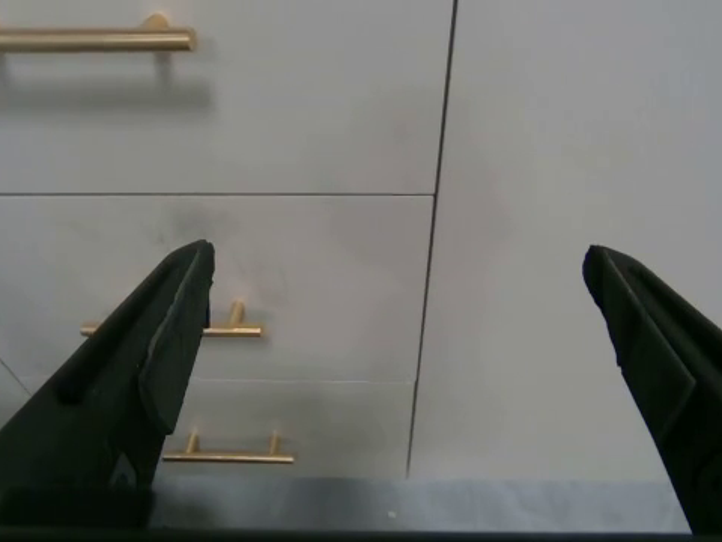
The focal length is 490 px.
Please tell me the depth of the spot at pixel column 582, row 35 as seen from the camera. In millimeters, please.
278 mm

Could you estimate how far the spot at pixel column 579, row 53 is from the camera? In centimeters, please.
28.6 cm

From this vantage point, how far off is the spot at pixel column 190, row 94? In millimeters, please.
302 mm

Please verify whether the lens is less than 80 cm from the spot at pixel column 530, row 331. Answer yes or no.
yes

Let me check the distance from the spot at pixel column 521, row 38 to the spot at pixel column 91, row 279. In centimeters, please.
37.4 cm

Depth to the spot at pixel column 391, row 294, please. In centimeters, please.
43.6 cm

